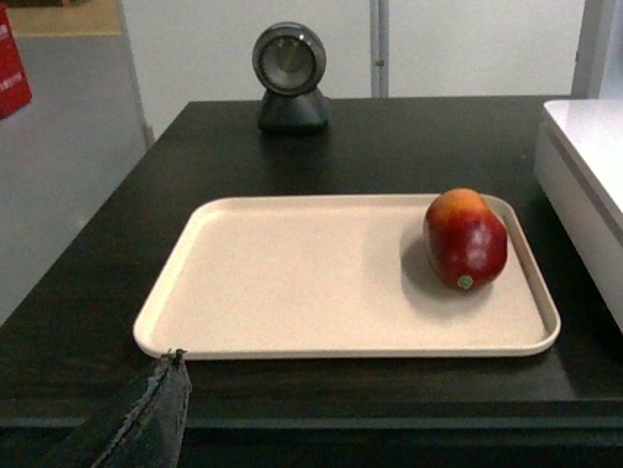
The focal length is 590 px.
<question>From the tips of the fingers, how far forward along the approach axis is the dark red mango @ [466, 239]?</question>
<answer>around 28.9 centimeters</answer>
<question>From the tips of the fingers, how far forward along the approach axis is the beige tray @ [295, 285]?</question>
<answer>around 30.7 centimeters</answer>
<question>Determine the left-right offset of the beige tray @ [295, 285] from the fingertips.</question>
<answer>left by 6.4 centimeters</answer>
